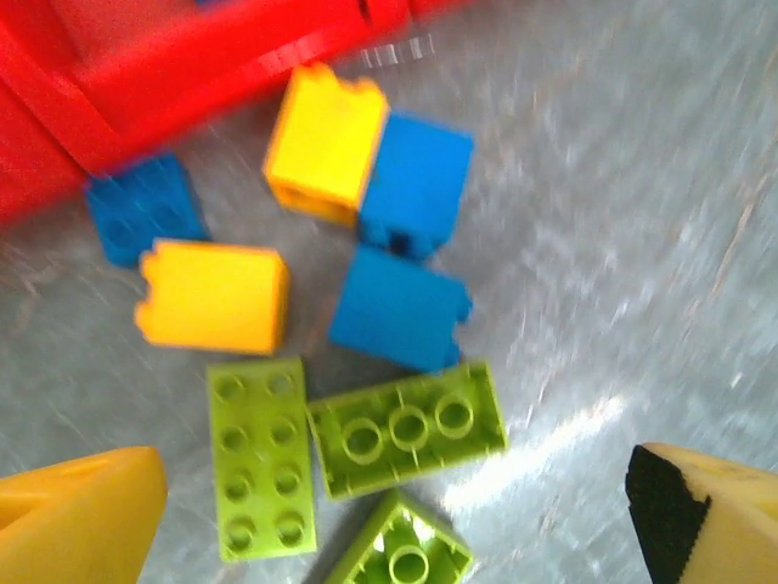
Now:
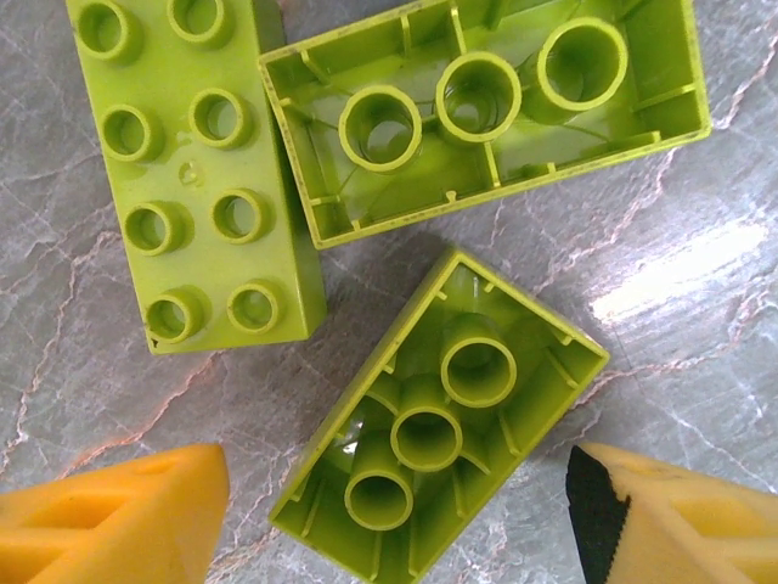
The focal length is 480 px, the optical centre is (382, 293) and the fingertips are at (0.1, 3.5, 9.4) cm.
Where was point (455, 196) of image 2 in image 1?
[398, 475]
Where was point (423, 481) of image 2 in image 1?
out of view
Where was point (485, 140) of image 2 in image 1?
[413, 452]
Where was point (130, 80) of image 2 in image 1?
[238, 412]
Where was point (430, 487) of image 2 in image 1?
out of view
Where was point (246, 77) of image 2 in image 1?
[298, 413]
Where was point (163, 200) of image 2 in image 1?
[245, 473]
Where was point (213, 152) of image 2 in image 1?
[277, 449]
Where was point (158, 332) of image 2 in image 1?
[233, 549]
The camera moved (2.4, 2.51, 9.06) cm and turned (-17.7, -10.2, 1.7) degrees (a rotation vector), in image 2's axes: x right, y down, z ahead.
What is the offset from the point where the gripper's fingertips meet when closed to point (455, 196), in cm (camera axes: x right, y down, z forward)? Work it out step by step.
In image 1: (398, 475)
Lens distortion: small
Corrected for the turn = (398, 475) rotated by (17.7, 10.2, -1.7) degrees = (485, 319)
Disparity in y = 319 - 196 = 123 px
Pixels from centre = 319 - 293 = 26 px
Depth = (focal length * move down - pixels from centre * move ahead) / disparity = (480 * 2.51 - 26 * 9.06) / 123 = (1204.8 - 235.56) / 123 = 969.24 / 123 = 7.9 cm
Right of the camera = (x - centre x) * depth / focal length = (455 - 382) * 7.9 / 480 = 1.2 cm
Down from the camera = (y - centre y) * depth / focal length = (196 - 293) * 7.9 / 480 = -1.6 cm
Offset = (right, down, depth) - fingertips = (1.2, -1.6, 7.9) - (0.1, 3.5, 9.4) = (1.1, -5.1, -1.5) cm
Between the fingers? no
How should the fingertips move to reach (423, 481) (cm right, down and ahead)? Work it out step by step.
In image 1: out of view, so can't triangulate
Estimated depth ≈ 10.5 cm
Right of the camera = (x - centre x) * depth / focal length = (423 - 382) * 10.5 / 480 = 0.9 cm
Down from the camera = (y - centre y) * depth / focal length = (481 - 293) * 10.5 / 480 = 4.1 cm
Offset = (right, down, depth) - fingertips = (0.9, 4.1, 10.5) - (0.1, 3.5, 9.4) = (0.8, 0.6, 1.1) cm
Between the fingers? maybe
